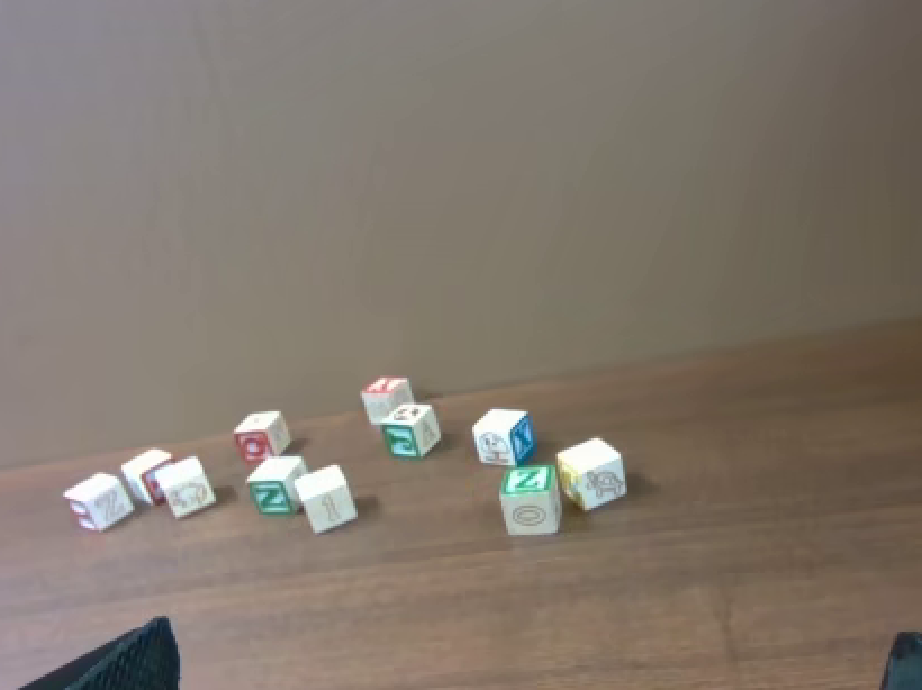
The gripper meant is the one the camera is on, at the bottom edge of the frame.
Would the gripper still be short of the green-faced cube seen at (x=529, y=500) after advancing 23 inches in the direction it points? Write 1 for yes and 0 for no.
0

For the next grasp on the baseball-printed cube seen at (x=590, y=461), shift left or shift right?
right

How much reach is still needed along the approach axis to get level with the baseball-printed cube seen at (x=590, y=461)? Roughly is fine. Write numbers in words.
thirteen inches

